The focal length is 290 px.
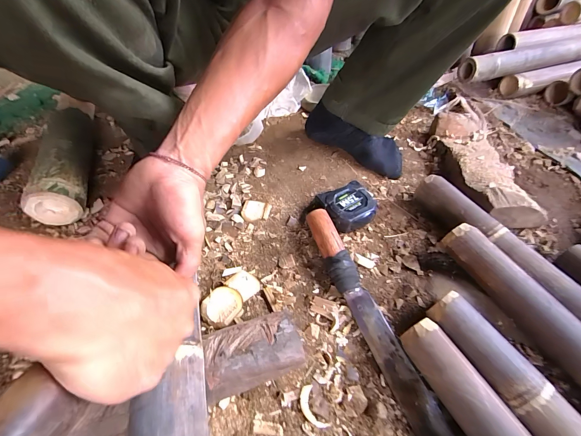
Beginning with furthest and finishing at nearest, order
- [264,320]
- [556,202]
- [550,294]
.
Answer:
[556,202] → [550,294] → [264,320]

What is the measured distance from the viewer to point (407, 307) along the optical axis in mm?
405

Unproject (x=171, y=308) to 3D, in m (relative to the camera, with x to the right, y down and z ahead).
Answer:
(-0.079, 0.059, 0.190)

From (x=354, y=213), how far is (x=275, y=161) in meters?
0.21

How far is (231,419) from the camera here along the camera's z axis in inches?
12.52

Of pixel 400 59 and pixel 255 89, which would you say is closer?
pixel 255 89

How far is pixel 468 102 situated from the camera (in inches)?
28.71

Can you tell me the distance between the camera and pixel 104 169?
0.55m

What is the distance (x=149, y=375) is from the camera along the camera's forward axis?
0.579ft

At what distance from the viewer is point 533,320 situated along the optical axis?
1.201ft

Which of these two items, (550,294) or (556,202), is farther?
(556,202)

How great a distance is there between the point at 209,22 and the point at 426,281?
0.45m

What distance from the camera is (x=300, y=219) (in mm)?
499

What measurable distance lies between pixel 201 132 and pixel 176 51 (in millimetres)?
119

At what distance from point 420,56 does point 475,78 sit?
0.35 metres

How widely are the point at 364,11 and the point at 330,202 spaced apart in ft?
0.84

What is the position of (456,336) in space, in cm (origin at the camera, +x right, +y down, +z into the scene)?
(19.5, 14.0, 34.0)

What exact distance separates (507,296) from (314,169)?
0.37 metres

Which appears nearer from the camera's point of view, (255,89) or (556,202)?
(255,89)

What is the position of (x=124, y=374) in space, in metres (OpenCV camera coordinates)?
(-0.093, 0.088, 0.162)

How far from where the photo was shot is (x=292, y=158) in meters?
0.59

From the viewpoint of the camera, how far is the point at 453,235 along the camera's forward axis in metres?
0.42

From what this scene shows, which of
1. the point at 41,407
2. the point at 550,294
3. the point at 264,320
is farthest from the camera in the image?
the point at 550,294
